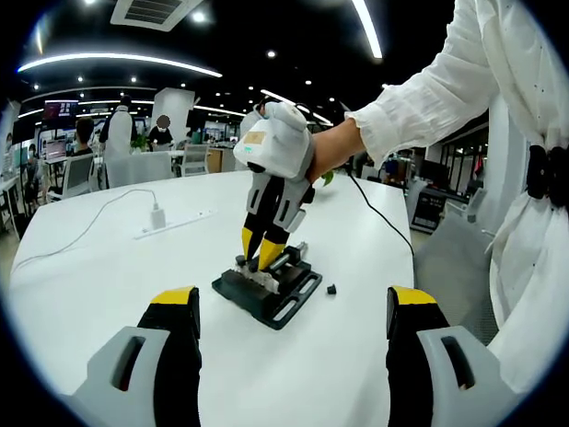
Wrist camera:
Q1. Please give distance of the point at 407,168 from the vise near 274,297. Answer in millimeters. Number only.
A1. 4823

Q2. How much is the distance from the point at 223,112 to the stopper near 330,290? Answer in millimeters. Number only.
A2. 6645

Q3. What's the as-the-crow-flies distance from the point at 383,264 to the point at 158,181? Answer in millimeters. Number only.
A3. 1101

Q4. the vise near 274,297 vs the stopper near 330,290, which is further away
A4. stopper

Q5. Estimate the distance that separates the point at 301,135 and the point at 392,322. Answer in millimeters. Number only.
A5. 194

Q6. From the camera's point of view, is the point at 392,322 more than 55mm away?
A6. yes

